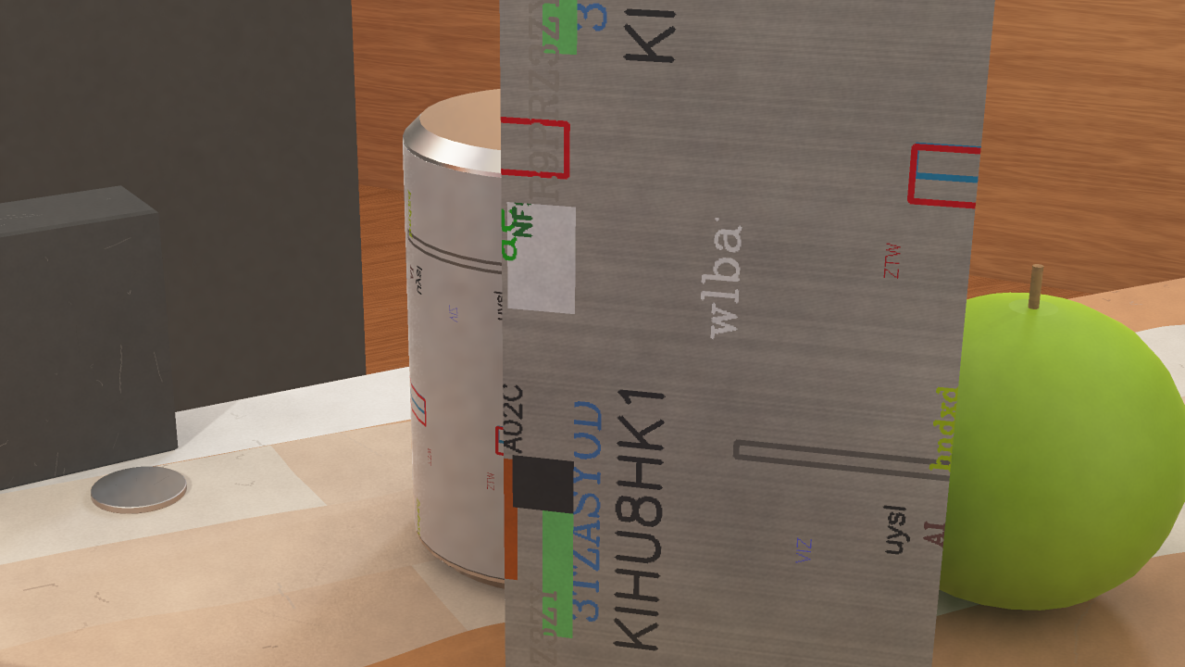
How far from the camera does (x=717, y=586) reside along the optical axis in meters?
0.35

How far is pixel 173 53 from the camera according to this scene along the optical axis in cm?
81.0

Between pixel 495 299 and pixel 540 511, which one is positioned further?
pixel 495 299

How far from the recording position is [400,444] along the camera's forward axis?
49.5 cm

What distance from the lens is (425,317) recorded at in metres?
0.40

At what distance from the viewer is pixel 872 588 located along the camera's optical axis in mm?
340

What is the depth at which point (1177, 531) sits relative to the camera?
17.69 inches

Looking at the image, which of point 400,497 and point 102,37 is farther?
point 102,37

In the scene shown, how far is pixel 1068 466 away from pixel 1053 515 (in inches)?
0.45

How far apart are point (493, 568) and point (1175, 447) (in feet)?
0.52

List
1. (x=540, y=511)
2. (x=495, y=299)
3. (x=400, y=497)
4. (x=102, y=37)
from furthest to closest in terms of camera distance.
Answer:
(x=102, y=37) → (x=400, y=497) → (x=495, y=299) → (x=540, y=511)

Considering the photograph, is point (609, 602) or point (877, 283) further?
point (609, 602)

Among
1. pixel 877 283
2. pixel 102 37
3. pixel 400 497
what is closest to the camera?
pixel 877 283

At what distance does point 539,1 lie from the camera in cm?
31.3

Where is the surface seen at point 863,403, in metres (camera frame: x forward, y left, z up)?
(0.327, -0.052, -0.013)

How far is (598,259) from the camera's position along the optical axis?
0.33 m

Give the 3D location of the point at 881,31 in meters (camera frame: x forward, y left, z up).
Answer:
(0.302, -0.051, 0.053)

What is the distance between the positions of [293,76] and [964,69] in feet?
1.93

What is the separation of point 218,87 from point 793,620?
0.56 meters

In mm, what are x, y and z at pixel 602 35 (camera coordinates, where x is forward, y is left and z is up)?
(313, -2, 54)

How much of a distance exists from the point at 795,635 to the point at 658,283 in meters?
0.08

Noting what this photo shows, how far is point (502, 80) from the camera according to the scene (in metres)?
0.32

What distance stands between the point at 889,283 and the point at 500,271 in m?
0.10
